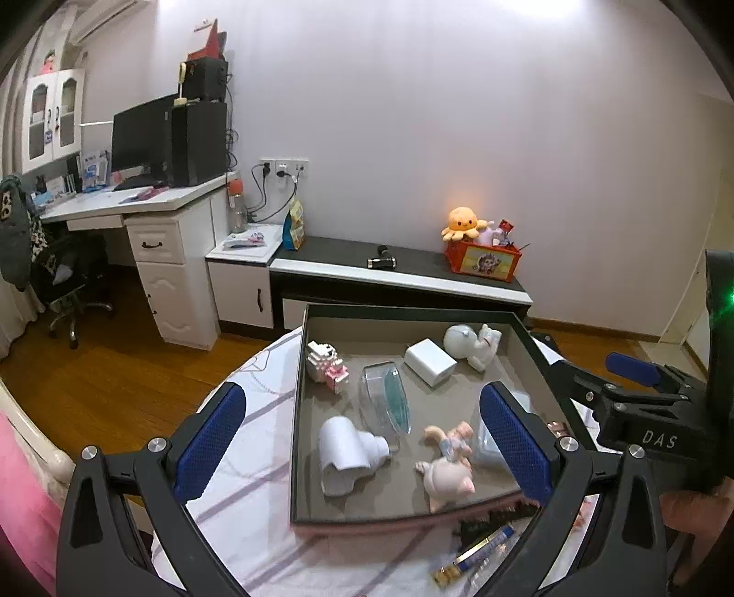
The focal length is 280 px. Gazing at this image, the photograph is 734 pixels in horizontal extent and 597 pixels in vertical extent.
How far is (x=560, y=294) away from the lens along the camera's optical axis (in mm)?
1502

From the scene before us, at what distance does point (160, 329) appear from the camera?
1.143 m

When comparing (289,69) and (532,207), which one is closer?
(289,69)

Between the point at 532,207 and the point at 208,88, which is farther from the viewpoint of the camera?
the point at 532,207

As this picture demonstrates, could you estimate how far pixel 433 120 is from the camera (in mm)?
1060

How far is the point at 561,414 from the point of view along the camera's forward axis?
233 mm

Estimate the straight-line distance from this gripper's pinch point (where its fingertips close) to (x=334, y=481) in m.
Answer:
0.122

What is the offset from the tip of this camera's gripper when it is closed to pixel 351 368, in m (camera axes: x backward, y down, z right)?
(-0.186, 0.040, -0.010)

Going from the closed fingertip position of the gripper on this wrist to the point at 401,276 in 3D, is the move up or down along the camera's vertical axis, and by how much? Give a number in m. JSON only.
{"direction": "up", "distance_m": 0.143}

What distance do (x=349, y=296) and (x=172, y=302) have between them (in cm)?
78.7

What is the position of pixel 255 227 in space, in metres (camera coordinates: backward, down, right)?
(-1.313, -0.375, -0.526)

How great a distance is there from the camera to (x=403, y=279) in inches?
44.29

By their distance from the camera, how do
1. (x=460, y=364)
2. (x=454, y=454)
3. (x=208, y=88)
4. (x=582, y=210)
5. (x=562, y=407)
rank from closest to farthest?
(x=454, y=454) → (x=562, y=407) → (x=460, y=364) → (x=208, y=88) → (x=582, y=210)

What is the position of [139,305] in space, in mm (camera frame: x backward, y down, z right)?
(-1383, 19, -1394)

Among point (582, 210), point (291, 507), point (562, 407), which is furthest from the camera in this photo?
point (582, 210)

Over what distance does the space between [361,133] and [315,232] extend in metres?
0.547

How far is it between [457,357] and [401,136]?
1138 mm

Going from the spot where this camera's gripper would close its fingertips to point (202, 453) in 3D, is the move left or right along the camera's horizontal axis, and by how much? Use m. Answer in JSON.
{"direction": "left", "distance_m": 0.049}

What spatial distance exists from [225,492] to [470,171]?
1425 millimetres

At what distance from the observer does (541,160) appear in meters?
1.089

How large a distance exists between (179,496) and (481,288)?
1250 mm

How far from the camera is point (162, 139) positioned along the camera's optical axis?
0.964 m

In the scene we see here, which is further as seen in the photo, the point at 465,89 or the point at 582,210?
the point at 582,210

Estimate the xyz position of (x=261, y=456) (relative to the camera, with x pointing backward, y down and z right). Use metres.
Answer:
(-0.216, 0.138, -0.089)

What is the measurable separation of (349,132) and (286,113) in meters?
0.313

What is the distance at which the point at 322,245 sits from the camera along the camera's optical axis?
131.7 centimetres

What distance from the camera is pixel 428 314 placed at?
0.341 m
